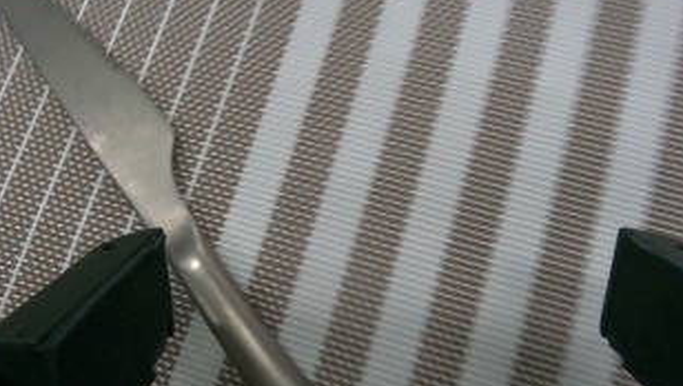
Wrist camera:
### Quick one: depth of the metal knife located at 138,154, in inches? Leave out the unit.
5.2

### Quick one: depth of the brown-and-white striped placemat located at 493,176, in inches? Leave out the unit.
4.9

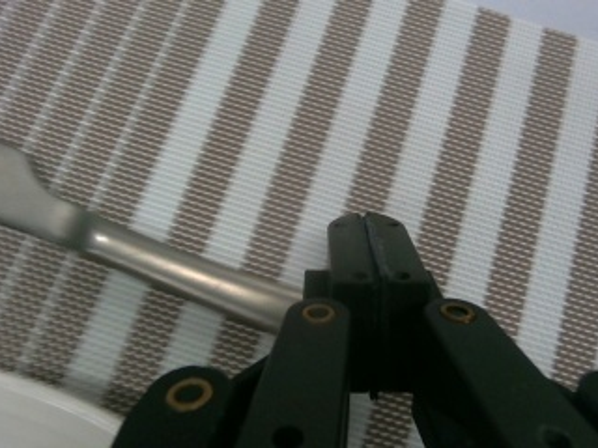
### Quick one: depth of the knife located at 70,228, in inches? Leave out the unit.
4.6

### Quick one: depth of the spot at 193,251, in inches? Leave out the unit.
4.6

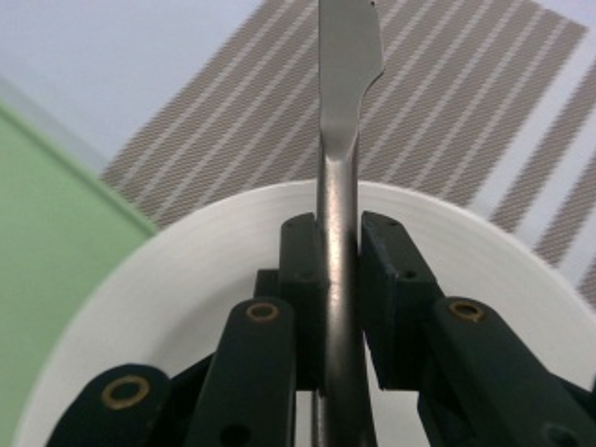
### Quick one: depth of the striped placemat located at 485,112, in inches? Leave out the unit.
7.7

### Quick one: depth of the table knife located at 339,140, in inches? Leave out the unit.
4.2

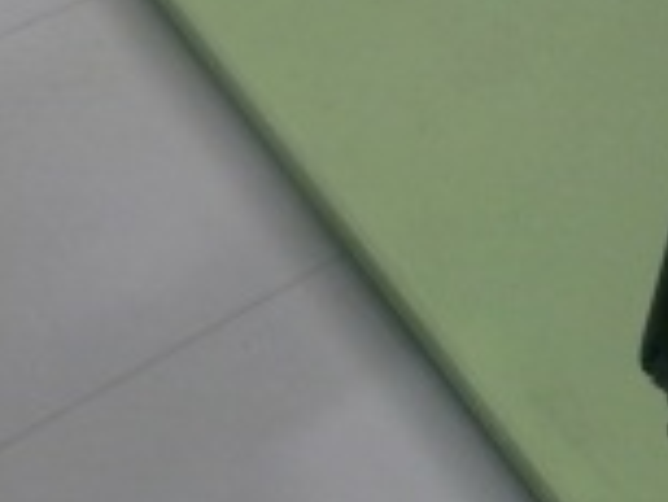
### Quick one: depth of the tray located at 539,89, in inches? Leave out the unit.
9.7

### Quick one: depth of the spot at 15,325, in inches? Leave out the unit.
7.5

